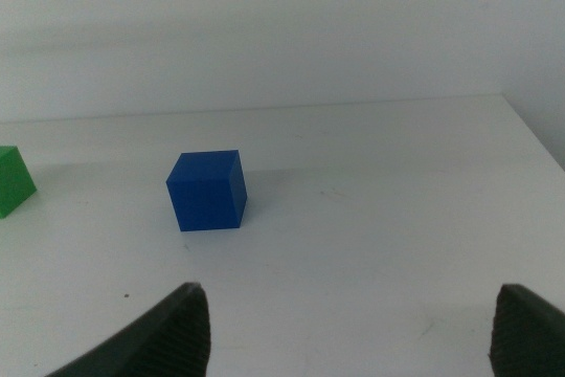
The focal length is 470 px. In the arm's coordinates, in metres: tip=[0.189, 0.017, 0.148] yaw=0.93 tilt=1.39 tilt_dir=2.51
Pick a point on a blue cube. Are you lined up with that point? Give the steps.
Blue cube: at (207, 189)
Where the gripper would land if it went straight down: below the picture
Error right in the picture ≈ -0.111 m
Error up in the picture ≈ 0.246 m
Picture right, in the arm's axes = (cos(yaw), sin(yaw)) = (cos(0.93), sin(0.93)) = (0.598, 0.802)
Picture up, in the arm's axes = (-sin(yaw), cos(yaw)) = (-0.802, 0.598)
Move = error right · picture right + error up · picture up = -0.111 · (0.598, 0.802) + 0.246 · (-0.802, 0.598) = (-0.264, 0.058) m
Target = tip + move = (0.189, 0.017) + (-0.264, 0.058) = (-0.075, 0.075) m
Distance to move = √((-0.264)² + 0.058²) = 0.270 m
Lined up (within 0.02 m)? 0.270 ≥ 0.02, so no
